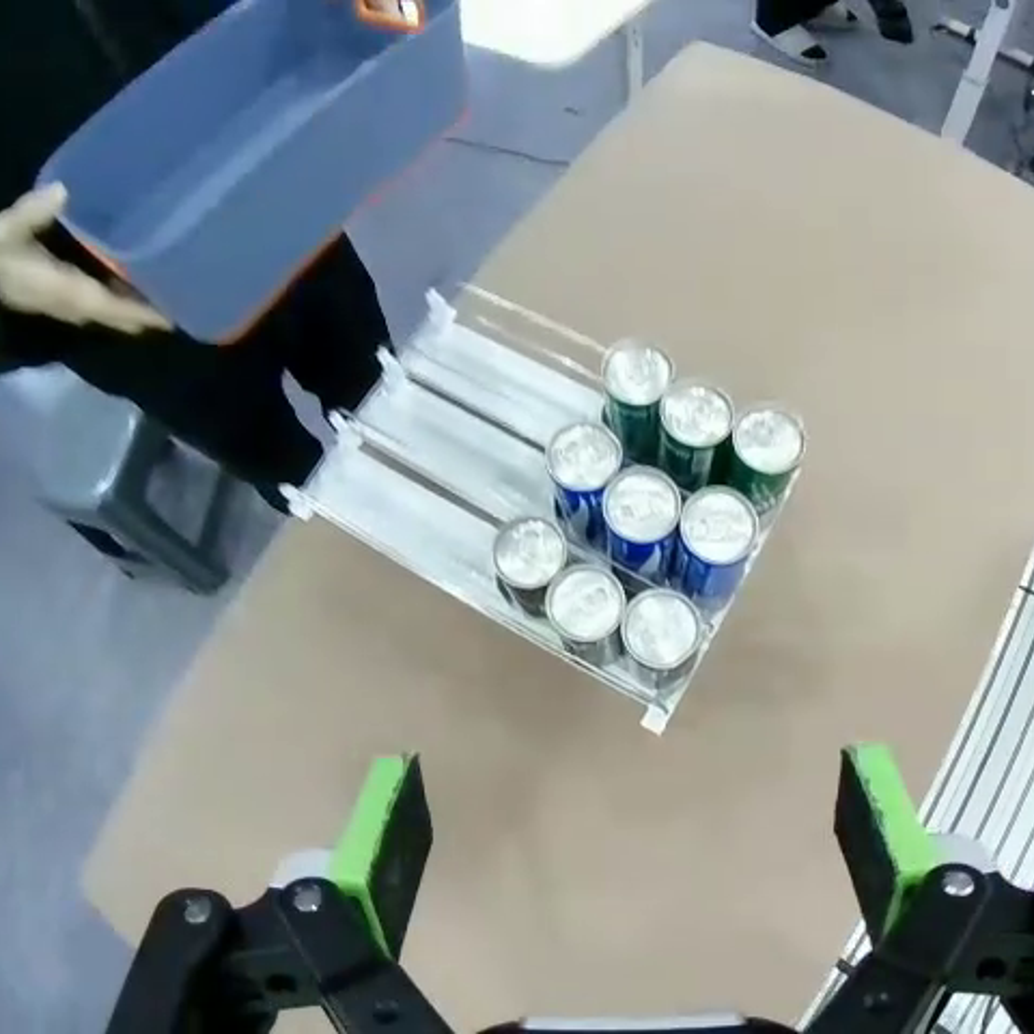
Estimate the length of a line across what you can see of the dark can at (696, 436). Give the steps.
True size ≈ 4.6 cm
Opposite edges: (660, 436), (727, 436)
Size in the image = 727 - 660 = 67 px
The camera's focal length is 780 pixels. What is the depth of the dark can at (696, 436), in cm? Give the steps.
Distance from the camera = focal length · true size / size in the image = 780 · 4.6 / 67 = 53.6 cm
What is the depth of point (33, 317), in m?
0.429
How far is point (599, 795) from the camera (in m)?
0.584
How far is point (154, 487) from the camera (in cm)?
157.8
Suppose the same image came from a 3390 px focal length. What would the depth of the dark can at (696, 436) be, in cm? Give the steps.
Distance from the camera = focal length · true size / size in the image = 3390 · 4.6 / 67 = 232.7 cm
